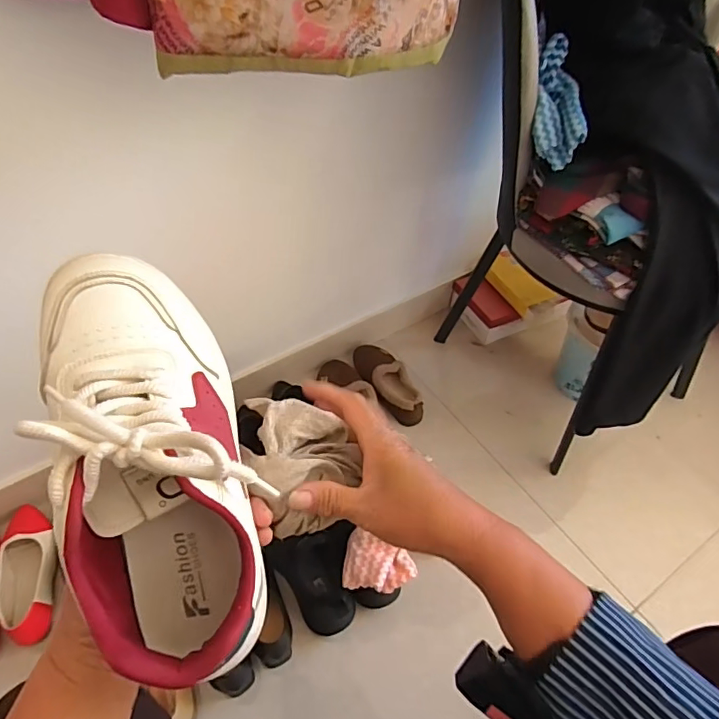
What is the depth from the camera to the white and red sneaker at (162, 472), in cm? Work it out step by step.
Opposite edges: (77, 258), (217, 678)
True size across the line of sight ≈ 23.2 cm
Size in pixels = √((217 − 77)² + (678 − 258)²) = 443 px
Focal length ≈ 510 px
Distance from the camera = focal length × true size / size in pixels = 510 × 23.2 / 443 = 26.7 cm
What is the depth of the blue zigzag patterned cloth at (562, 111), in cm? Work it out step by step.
Opposite edges: (559, 33), (559, 171)
True size across the line of sight ≈ 20.3 cm
Size in pixels = 171 − 33 = 138 px
Distance from the camera = focal length × true size / size in pixels = 510 × 20.3 / 138 = 75.0 cm
